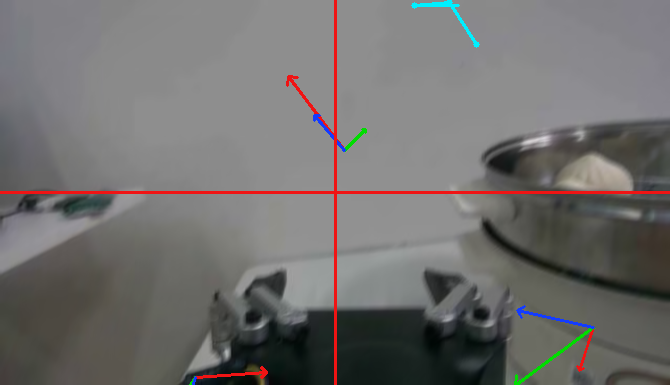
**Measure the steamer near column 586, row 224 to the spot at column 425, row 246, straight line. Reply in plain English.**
About 436 mm, straight-line.

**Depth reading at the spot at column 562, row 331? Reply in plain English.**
Estimated at 288 mm.

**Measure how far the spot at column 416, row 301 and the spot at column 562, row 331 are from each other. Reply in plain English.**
approx 238 mm

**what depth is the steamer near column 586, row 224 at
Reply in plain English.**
243 mm or so.

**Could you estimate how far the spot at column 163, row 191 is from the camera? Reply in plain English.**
678 mm from the camera.

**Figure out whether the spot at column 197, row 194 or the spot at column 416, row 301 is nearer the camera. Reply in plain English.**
Pretty sure it's the spot at column 416, row 301.

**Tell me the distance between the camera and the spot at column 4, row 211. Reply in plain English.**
That's 552 mm.

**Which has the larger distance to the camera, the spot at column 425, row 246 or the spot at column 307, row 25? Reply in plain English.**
The spot at column 425, row 246 is farther.

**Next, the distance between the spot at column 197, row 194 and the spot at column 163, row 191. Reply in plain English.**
Around 68 mm.

